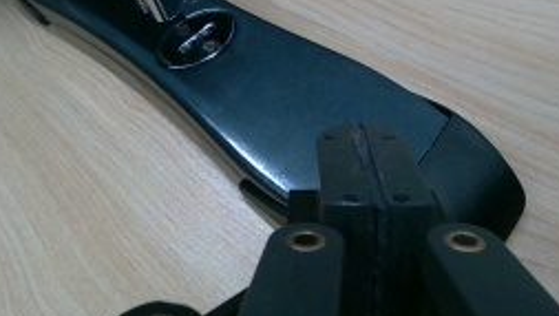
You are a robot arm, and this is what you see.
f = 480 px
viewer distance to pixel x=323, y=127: 5.1 in.
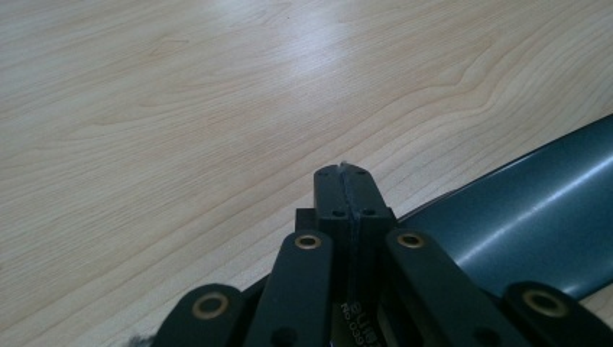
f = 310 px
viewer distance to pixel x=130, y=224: 6.6 in.
